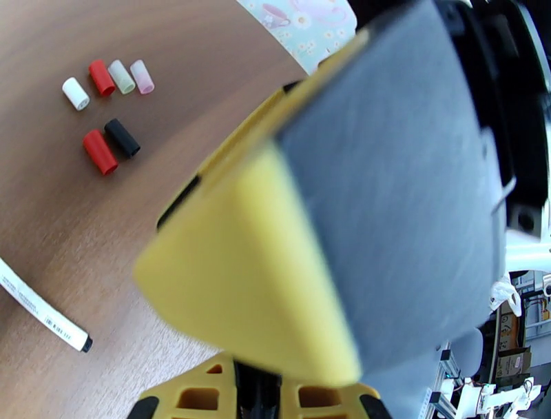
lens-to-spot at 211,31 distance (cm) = 33.8
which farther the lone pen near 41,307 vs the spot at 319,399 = lone pen near 41,307
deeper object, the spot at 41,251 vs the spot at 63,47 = spot at 63,47
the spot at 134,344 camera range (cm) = 19.6
